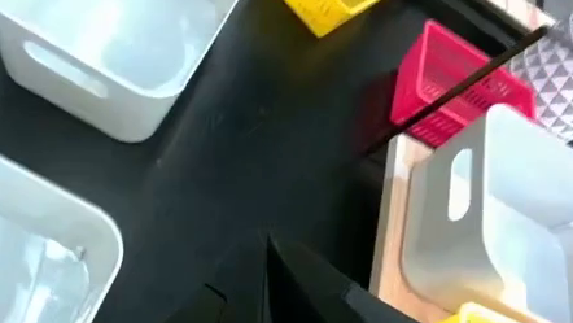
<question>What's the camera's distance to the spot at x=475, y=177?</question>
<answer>29.6cm</answer>
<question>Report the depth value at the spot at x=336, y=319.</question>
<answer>6.5cm</answer>
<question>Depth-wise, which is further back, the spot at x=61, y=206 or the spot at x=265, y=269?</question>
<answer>the spot at x=61, y=206</answer>
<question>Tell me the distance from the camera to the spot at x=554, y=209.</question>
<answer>40.3cm</answer>
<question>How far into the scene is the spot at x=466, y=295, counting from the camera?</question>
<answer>28.4cm</answer>
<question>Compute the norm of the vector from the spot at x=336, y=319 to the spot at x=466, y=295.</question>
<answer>25.2cm</answer>
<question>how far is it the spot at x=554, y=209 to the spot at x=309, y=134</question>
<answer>22.7cm</answer>
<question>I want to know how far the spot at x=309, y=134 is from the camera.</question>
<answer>40.1cm</answer>
